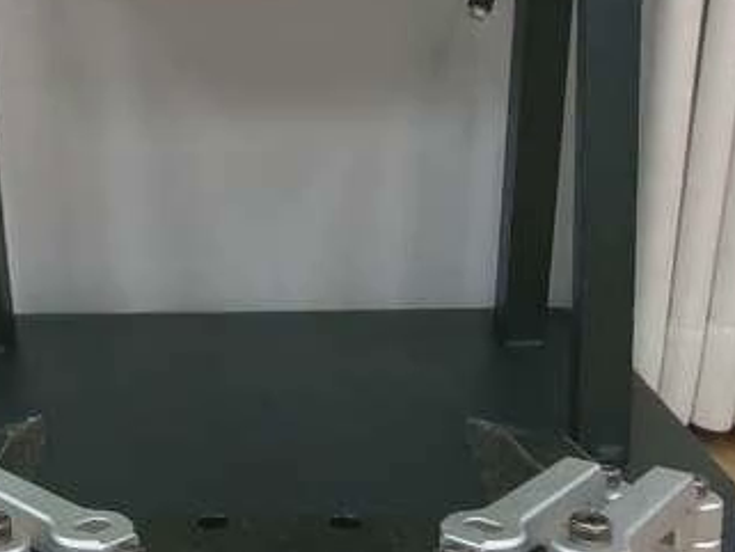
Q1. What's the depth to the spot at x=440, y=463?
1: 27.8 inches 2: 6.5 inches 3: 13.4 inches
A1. 1

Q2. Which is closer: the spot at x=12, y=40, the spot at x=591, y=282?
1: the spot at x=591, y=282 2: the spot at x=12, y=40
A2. 1

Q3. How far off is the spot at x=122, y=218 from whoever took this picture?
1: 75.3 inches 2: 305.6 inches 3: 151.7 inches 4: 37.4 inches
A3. 4

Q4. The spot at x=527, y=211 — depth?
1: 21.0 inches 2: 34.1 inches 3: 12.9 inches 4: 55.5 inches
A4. 2

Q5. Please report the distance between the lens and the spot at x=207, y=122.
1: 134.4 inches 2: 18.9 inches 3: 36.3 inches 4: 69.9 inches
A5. 3

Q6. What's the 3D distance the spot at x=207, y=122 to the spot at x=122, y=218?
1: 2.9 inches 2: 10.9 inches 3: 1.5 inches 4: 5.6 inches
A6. 4

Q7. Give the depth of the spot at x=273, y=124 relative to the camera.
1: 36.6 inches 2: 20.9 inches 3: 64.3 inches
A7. 1

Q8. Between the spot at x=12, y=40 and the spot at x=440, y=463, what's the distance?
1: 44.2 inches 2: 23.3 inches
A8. 2

